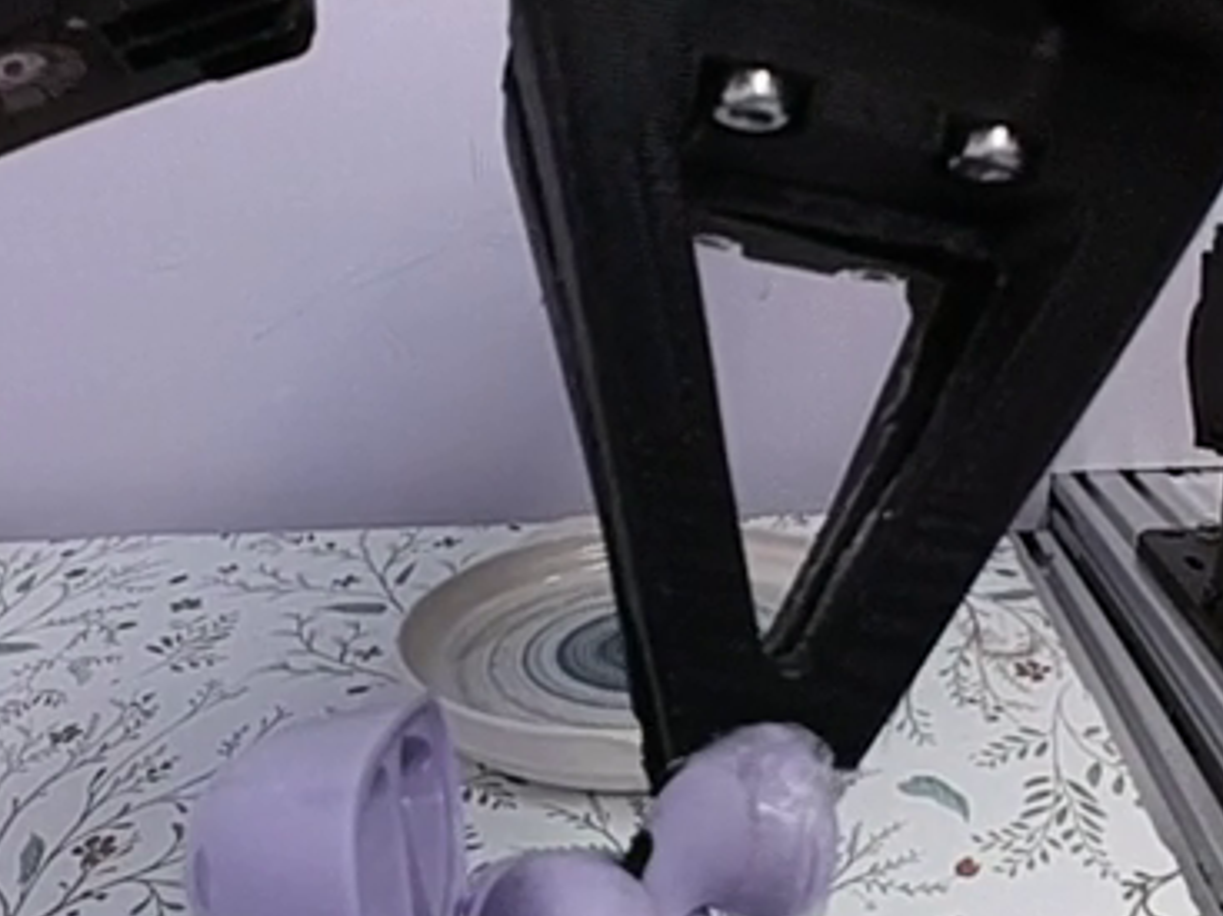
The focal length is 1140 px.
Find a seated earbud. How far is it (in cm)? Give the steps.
Position in the image: (744, 824)
Opposite edges: (651, 818), (834, 831)
Size in pixels = √((834 − 651)² + (831 − 818)²) = 183 px
True size ≈ 1.4 cm
Distance = focal length × true size / size in pixels = 1140 × 1.4 / 183 = 8.7 cm
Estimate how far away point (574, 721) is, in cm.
36.9
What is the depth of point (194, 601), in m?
0.531
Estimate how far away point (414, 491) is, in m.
0.647
